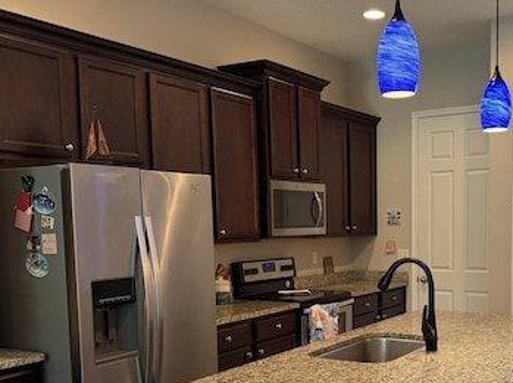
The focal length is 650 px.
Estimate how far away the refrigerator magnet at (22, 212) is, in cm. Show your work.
Endpoints: (24, 191), (22, 232)
True size ≈ 17.2 cm
Apparent size = √((24 - 22)² + (232 - 191)²) = 41 px
Distance from the camera = focal length × true size / apparent size = 650 × 17.2 / 41 = 272.7 cm
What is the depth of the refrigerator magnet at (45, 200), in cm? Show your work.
Endpoints: (44, 186), (44, 215)
True size ≈ 12.0 cm
Apparent size = 215 - 186 = 29 px
Distance from the camera = focal length × true size / apparent size = 650 × 12.0 / 29 = 269.0 cm
